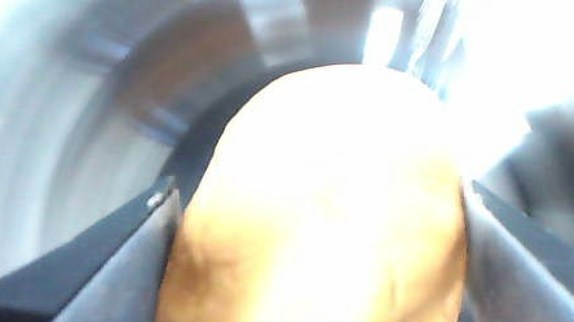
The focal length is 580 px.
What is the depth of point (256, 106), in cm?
12.6
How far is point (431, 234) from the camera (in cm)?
10.8
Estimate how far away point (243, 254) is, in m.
0.10
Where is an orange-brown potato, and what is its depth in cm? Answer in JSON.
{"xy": [321, 234], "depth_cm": 10.0}
